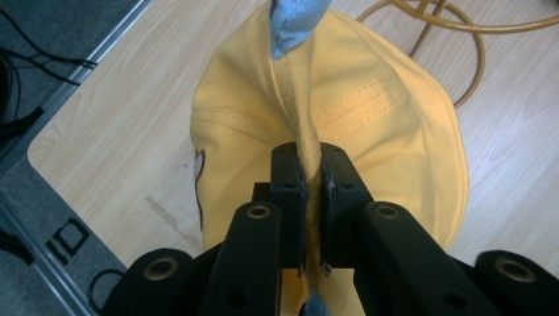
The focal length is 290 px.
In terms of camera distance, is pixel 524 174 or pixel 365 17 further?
pixel 365 17

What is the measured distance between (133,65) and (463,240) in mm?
464

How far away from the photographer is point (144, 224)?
0.360 meters

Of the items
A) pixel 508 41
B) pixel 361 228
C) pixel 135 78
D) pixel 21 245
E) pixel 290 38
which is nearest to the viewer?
pixel 361 228

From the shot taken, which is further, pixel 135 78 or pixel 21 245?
pixel 21 245

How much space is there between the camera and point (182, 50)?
38.8 cm

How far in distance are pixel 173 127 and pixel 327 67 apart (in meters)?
0.288

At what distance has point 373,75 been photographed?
0.464 ft

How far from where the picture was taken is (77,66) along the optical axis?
1.138 meters

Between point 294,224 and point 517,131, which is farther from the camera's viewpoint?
point 517,131

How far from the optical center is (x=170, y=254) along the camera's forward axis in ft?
0.200

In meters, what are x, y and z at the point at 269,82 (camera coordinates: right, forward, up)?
(-0.004, 0.107, 0.028)

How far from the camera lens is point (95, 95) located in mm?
397

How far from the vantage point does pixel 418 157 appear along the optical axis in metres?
0.146

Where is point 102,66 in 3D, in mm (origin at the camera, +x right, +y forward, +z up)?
(-252, 403, 131)

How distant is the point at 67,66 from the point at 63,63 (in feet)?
0.078

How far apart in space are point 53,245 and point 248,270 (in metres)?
1.310

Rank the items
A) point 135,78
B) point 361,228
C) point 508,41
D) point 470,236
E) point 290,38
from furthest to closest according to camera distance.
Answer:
point 135,78
point 508,41
point 470,236
point 290,38
point 361,228

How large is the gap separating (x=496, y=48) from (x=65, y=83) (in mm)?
1381

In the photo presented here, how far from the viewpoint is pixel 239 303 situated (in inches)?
1.98

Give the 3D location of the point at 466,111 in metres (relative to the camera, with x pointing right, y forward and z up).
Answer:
(0.212, 0.324, 0.054)

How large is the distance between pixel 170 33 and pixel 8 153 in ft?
3.854

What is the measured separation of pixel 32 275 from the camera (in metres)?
1.026
